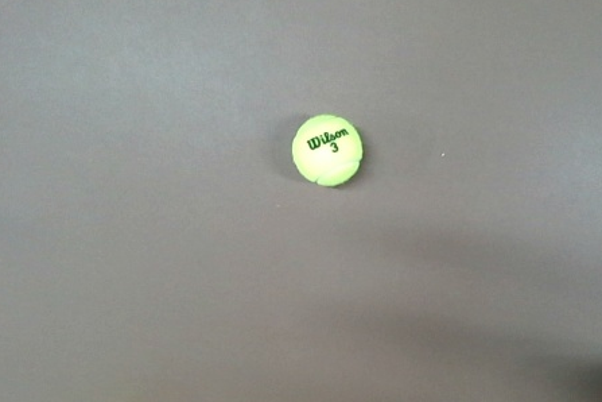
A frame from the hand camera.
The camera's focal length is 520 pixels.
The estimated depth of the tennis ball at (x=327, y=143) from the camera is 49 centimetres.
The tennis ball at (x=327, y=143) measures 7 centimetres across.
